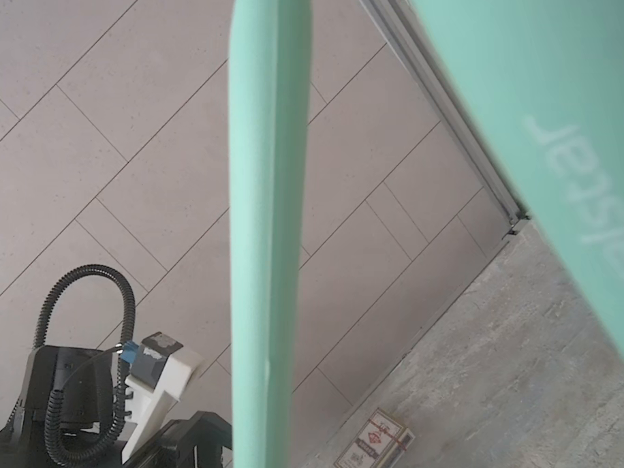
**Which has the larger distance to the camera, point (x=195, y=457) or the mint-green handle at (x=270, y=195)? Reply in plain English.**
Point (x=195, y=457) sits farther back.

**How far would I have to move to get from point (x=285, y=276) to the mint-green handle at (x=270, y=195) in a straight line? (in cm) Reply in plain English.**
It comes to 1.2 cm.

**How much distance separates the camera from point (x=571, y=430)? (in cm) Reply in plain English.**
That's 43.8 cm.

